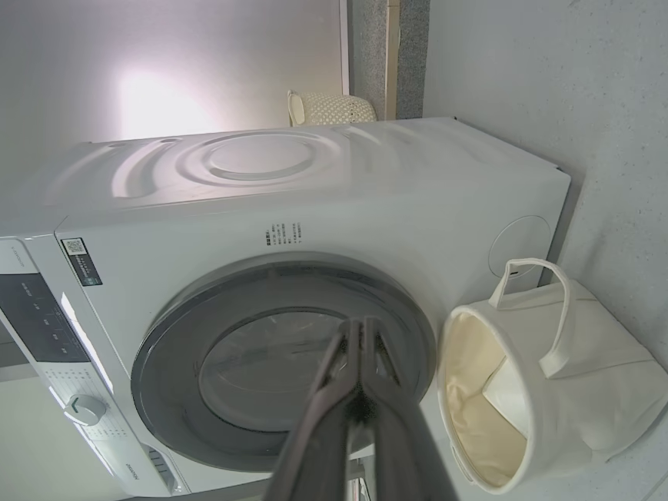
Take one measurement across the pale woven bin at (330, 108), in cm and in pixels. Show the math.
Real size ~ 25.0 cm
Opposite edges: (288, 108), (373, 108)
Apparent size = 373 - 288 = 85 px
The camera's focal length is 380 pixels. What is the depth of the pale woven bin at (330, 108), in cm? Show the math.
Depth = focal length * real size / apparent size = 380 * 25.0 / 85 = 111.8 cm
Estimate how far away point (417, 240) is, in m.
0.55
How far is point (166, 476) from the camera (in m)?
0.72
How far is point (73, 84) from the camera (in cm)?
108.3
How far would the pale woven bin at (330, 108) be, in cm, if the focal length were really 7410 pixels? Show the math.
Depth = focal length * real size / apparent size = 7410 * 25.0 / 85 = 2179.4 cm
